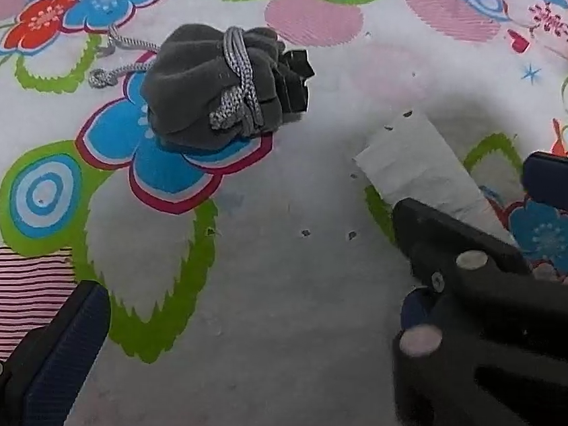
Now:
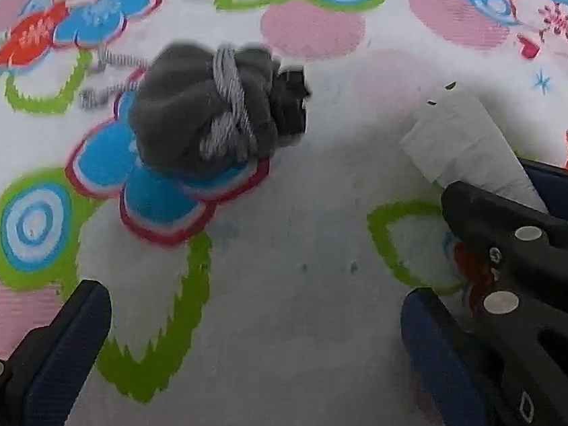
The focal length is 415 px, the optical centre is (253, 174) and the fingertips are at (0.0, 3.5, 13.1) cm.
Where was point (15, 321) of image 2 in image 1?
[22, 288]
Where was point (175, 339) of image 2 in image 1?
[181, 301]
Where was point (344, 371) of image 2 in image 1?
[344, 334]
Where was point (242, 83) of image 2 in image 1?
[251, 60]
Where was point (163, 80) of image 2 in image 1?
[176, 55]
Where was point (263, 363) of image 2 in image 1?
[266, 324]
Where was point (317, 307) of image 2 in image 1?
[317, 272]
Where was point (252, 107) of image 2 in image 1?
[259, 83]
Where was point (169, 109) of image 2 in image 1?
[182, 81]
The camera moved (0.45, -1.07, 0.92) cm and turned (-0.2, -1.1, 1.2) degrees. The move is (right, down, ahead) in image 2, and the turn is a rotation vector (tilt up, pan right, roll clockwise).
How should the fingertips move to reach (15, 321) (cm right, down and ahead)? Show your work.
Match in image 1: (22, 288)
Lens distortion: too large to triangulate
Depth by eye ≈ 13.1 cm
Right of the camera ≈ -9.0 cm
Down from the camera ≈ 5.6 cm
From the fingertips = (right, down, depth) − fingertips = (-9.0, 5.6, 13.1) − (0.0, 3.5, 13.1) = (-9.0, 2.1, 0.0) cm
Would the fingertips close on that exact spot? no
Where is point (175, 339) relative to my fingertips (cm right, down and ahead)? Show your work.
Match in image 1: (181, 301)
Lens distortion: too large to triangulate
Depth by eye ≈ 12.5 cm
Right of the camera ≈ -2.5 cm
Down from the camera ≈ 5.3 cm
From the fingertips = (right, down, depth) − fingertips = (-2.5, 5.3, 12.5) − (0.0, 3.5, 13.1) = (-2.5, 1.8, -0.6) cm
Would the fingertips close on that exact spot? maybe
